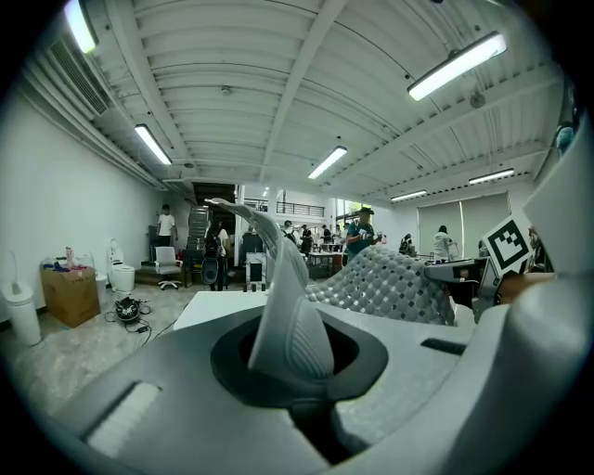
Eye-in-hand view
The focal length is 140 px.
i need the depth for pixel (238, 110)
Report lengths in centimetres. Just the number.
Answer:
138.2
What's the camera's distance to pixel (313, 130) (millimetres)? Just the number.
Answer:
1791
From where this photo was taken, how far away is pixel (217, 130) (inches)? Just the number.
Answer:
66.4
